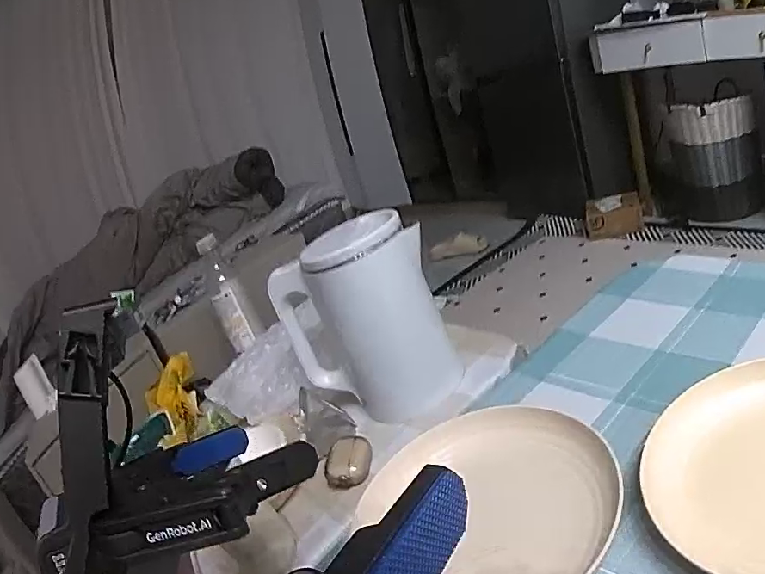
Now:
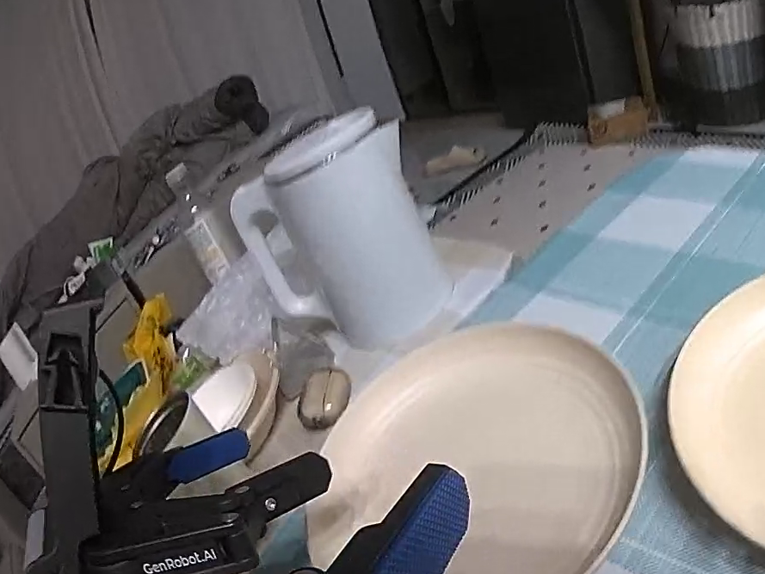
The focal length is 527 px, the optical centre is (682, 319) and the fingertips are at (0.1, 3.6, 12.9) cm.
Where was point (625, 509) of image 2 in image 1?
[603, 546]
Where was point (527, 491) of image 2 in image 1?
[520, 532]
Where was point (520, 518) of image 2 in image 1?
[513, 550]
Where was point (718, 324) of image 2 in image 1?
[685, 406]
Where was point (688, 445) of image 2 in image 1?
[656, 499]
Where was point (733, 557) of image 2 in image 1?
out of view
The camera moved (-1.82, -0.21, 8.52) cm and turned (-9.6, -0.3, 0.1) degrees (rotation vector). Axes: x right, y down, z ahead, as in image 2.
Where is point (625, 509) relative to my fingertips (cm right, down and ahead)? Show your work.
Match in image 1: (603, 546)
Lens distortion: too large to triangulate
Depth by eye ≈ 22.8 cm
Right of the camera ≈ -2.6 cm
Down from the camera ≈ 8.7 cm
From the fingertips = (right, down, depth) − fingertips = (-2.6, 8.7, 22.8) − (0.1, 3.6, 12.9) = (-2.7, 5.1, 9.9) cm
Is that point where the fingertips would close? no
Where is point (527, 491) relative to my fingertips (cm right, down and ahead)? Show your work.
Match in image 1: (520, 532)
Lens distortion: too large to triangulate
Depth by eye ≈ 26.7 cm
Right of the camera ≈ -8.5 cm
Down from the camera ≈ 9.4 cm
From the fingertips = (right, down, depth) − fingertips = (-8.5, 9.4, 26.7) − (0.1, 3.6, 12.9) = (-8.6, 5.8, 13.8) cm
Is that point where the fingertips would close? no
